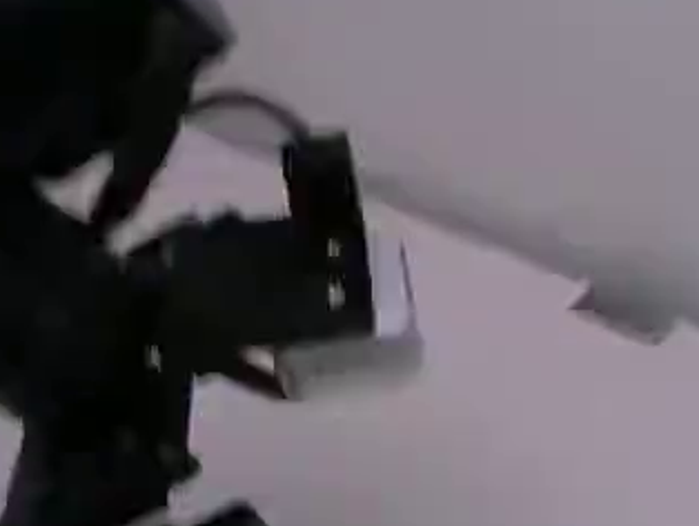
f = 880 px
### Tell me if the surface at (475, 286) is beyond 30cm from the camera.
A: Yes
B: No
A

### What distance separates the surface at (225, 431) from the camera?
A: 55.3cm
B: 81.5cm
A

### how far is it the surface at (677, 400) to the surface at (170, 215)
A: 20.7cm
B: 43.2cm
B

### Find the depth of the surface at (477, 197).
A: 66.9cm
B: 38.4cm
A

### So is the surface at (170, 215) further from the camera than 100cm, would you say?
A: Yes
B: No
B

